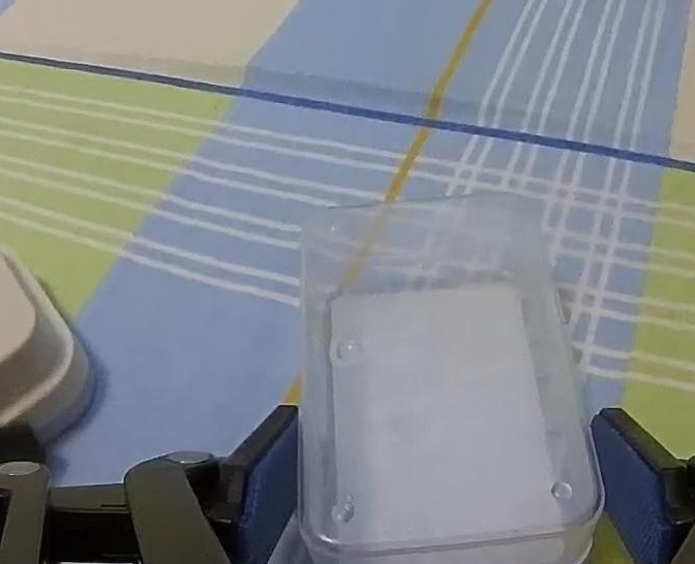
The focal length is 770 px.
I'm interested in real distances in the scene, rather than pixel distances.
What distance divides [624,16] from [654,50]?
0.070 feet

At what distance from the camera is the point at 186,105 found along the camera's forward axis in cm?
25.0

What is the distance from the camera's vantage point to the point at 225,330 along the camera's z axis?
0.634ft

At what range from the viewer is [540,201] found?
0.204 meters

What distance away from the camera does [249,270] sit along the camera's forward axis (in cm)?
20.4

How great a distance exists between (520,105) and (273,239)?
0.280ft

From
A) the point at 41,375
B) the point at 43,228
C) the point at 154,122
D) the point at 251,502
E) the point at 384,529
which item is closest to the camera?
the point at 251,502

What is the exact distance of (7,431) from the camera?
162 millimetres

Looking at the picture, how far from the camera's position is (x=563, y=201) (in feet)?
0.665

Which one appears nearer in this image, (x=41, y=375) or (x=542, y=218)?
(x=41, y=375)

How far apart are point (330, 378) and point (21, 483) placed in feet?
0.229

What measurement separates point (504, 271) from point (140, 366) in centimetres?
9.3

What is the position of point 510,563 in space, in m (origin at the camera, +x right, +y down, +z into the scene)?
(0.027, 0.049, 0.125)

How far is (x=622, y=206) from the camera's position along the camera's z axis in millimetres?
199

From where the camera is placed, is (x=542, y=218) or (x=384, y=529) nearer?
(x=384, y=529)

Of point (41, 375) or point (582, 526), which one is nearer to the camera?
point (582, 526)

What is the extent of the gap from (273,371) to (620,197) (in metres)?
0.103

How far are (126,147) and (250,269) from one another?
0.072 meters

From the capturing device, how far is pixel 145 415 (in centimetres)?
18.1

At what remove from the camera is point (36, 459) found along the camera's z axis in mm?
167

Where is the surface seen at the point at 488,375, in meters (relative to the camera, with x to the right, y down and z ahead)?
(0.026, 0.018, 0.142)

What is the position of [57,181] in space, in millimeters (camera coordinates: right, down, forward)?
(-95, -31, 237)

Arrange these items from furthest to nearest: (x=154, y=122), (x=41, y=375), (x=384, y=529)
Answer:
(x=154, y=122) → (x=41, y=375) → (x=384, y=529)
